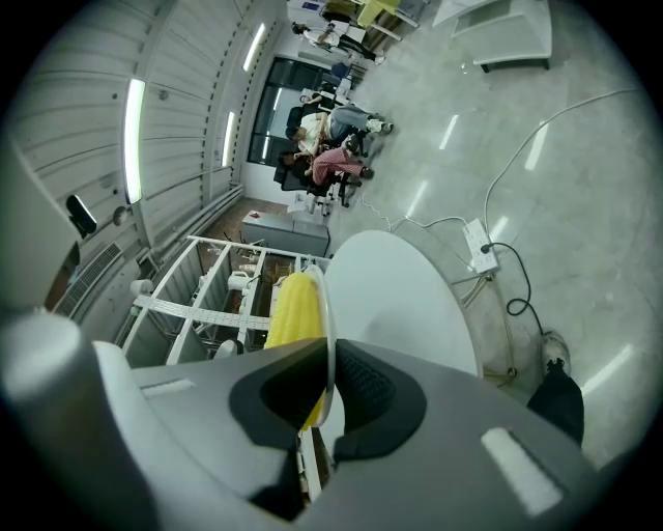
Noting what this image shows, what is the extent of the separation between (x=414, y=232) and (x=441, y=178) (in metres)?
0.359

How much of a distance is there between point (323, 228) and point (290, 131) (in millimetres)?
1651

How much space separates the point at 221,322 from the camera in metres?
0.916

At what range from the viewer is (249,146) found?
3.512m

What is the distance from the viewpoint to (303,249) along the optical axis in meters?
2.554

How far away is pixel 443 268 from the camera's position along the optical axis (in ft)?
2.234

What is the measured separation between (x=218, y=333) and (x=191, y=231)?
186.5 centimetres

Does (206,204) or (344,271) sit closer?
(344,271)

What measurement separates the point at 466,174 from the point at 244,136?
5.235m

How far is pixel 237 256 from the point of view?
80.25 inches

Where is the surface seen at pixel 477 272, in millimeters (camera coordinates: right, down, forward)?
(597, 33, 515)

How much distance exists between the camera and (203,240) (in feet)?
4.785

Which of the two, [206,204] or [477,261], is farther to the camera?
[206,204]

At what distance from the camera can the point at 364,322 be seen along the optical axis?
8.79 inches

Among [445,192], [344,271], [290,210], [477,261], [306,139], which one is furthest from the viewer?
[290,210]

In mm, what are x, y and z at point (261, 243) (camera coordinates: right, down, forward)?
(-1018, -299, 2099)

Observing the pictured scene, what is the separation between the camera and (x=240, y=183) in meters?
3.985
